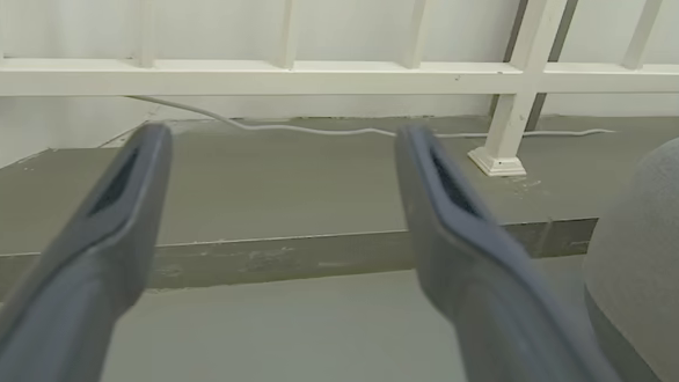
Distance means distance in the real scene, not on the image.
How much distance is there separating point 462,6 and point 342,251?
0.549 m

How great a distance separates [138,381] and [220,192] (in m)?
0.274

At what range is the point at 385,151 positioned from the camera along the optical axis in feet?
3.159

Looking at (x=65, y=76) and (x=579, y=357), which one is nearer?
(x=579, y=357)

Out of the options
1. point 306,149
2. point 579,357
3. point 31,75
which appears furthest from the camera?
point 306,149

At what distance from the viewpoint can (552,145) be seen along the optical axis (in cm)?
108.1

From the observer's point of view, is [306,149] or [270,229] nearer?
[270,229]

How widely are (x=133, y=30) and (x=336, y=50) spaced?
36.6 centimetres

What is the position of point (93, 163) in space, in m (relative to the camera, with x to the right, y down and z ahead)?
(-0.369, -0.038, 0.815)

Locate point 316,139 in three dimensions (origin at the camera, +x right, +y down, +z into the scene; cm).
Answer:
(-3.9, -8.7, 96.0)

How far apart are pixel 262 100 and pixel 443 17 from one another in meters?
0.377

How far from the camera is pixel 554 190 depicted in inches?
37.44

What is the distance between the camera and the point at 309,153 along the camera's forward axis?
0.927 metres

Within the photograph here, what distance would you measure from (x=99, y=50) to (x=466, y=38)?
67.8 cm

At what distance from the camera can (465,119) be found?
109.0 cm

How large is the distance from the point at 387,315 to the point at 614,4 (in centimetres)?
72.2

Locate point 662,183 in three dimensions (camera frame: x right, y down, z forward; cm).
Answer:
(32.5, -1.0, 62.2)

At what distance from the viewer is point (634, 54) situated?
0.935 meters

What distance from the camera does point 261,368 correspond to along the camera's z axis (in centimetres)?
67.1

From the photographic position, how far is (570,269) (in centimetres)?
90.1

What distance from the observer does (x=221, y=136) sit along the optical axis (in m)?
0.926

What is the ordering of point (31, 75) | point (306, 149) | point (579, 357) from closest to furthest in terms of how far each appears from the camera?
1. point (579, 357)
2. point (31, 75)
3. point (306, 149)

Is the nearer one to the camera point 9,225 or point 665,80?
point 9,225
